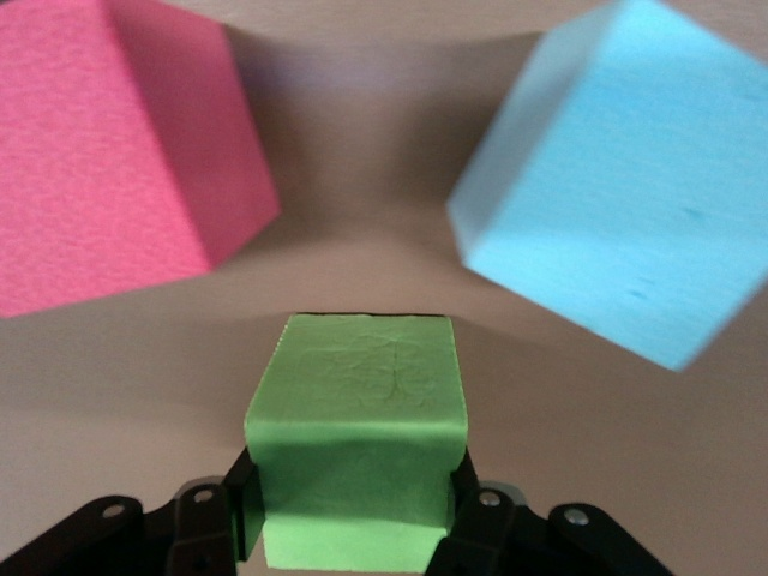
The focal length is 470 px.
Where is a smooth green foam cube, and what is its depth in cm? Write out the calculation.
Position in the image: (355, 420)
Opposite edges: (246, 440), (464, 445)
Size in pixels = sqrt((464 - 246)^2 + (445 - 440)^2) = 218 px
Real size ≈ 5.9 cm
Depth = focal length * real size / size in pixels = 470 * 5.9 / 218 = 12.7 cm
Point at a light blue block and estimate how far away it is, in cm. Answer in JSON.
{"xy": [609, 198], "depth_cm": 9.4}
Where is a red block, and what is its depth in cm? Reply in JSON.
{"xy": [137, 183], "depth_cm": 9.9}
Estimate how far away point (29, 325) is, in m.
0.186
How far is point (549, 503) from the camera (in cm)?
21.0
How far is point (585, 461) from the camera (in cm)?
19.9
